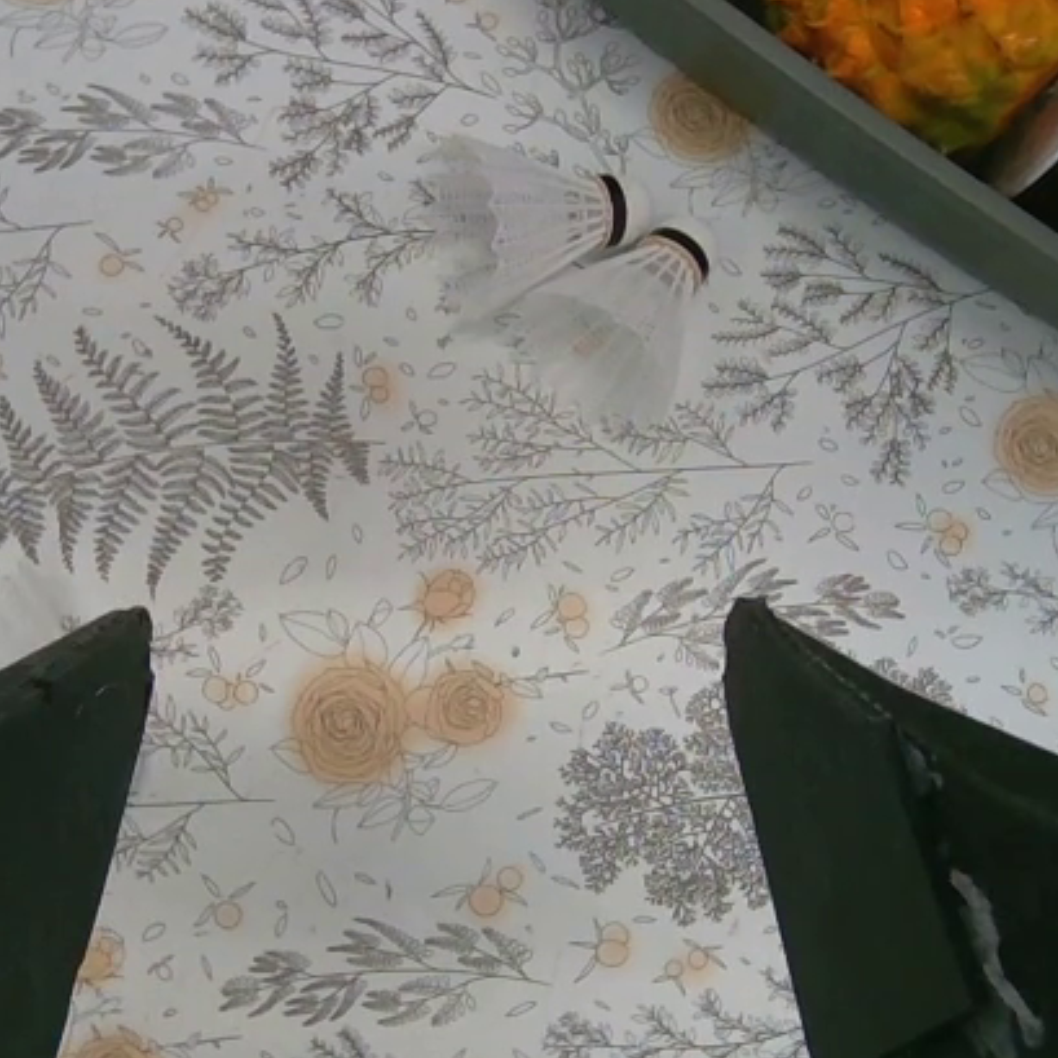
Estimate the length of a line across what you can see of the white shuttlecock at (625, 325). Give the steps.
True size ~ 5.9 cm
Edge pixels: (596, 266), (667, 409)
Size in pixels = sqrt((667 - 596)**2 + (409 - 266)**2) = 160 px
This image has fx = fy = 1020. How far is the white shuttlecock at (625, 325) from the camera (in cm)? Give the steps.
Distance = focal length * true size / size in pixels = 1020 * 5.9 / 160 = 37.6 cm
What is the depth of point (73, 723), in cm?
11.8
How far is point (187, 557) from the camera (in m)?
0.36
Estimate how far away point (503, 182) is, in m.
0.37
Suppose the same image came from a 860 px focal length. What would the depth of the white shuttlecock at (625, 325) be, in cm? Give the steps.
Distance = focal length * true size / size in pixels = 860 * 5.9 / 160 = 31.7 cm
